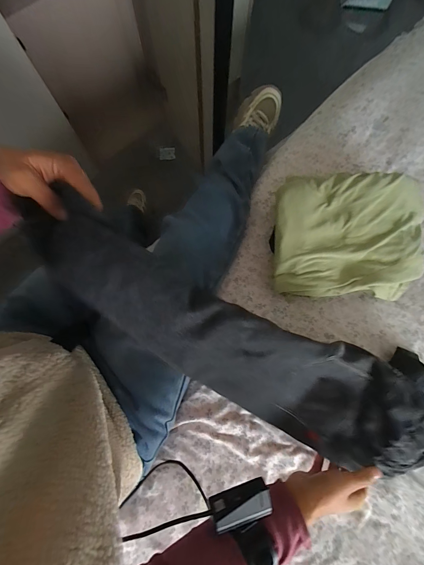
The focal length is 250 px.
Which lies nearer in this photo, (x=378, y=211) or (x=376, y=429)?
(x=376, y=429)

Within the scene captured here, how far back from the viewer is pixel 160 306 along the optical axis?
0.255 meters

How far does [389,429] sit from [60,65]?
131.6cm

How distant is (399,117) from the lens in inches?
21.94

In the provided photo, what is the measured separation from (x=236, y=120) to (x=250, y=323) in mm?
605

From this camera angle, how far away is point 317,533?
0.400 m

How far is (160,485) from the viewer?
42.7 centimetres

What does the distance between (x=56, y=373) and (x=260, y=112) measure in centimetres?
68.7

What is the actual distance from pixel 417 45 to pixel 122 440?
3.361ft

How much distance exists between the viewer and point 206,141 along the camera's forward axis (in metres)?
0.799

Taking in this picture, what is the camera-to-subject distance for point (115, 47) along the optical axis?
81.9 cm

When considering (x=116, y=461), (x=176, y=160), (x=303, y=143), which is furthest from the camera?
(x=176, y=160)

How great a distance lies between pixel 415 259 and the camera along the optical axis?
1.400 ft

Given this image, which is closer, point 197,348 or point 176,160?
point 197,348

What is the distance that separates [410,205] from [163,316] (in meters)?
0.472

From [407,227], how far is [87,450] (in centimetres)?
54.6

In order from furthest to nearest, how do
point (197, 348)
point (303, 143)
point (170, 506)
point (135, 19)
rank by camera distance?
point (135, 19), point (303, 143), point (170, 506), point (197, 348)

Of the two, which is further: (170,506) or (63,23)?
(63,23)

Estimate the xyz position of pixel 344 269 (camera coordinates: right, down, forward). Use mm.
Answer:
(230, -19, 435)

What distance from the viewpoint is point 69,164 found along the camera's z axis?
0.876ft

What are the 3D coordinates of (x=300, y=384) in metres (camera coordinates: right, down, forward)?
(0.126, 0.148, 0.345)

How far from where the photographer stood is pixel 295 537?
0.272 m

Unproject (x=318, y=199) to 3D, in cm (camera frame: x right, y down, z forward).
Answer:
(18.0, -13.7, 43.0)
